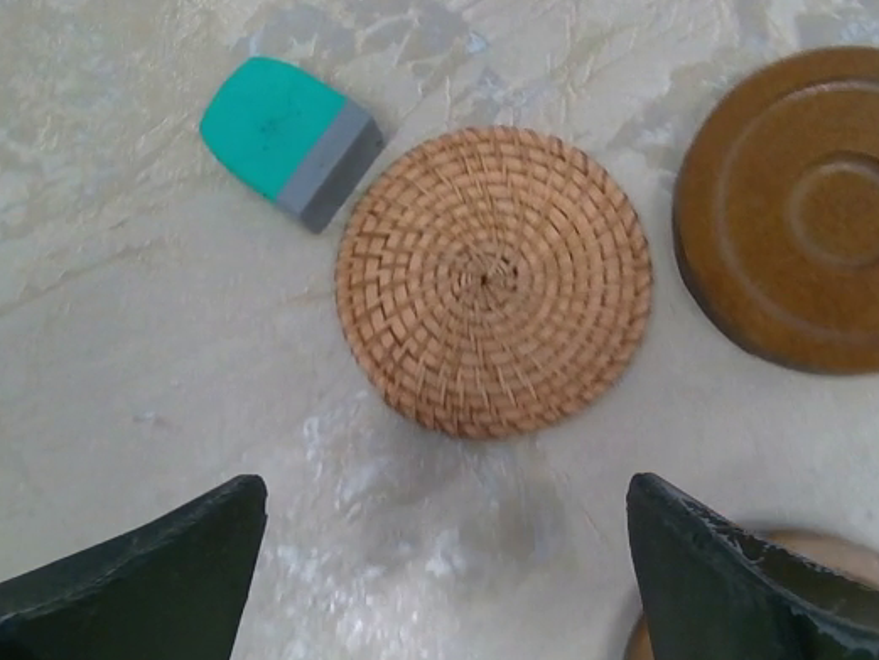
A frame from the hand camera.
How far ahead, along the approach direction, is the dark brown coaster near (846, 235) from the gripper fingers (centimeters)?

9.8 centimeters.

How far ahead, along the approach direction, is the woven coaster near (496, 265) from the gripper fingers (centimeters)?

9.8 centimeters.

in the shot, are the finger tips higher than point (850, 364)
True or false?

False.

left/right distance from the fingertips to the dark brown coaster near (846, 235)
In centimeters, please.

13.0 centimeters to the right.

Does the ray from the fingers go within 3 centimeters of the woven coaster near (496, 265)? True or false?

True.

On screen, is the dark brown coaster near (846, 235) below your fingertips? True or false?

False.

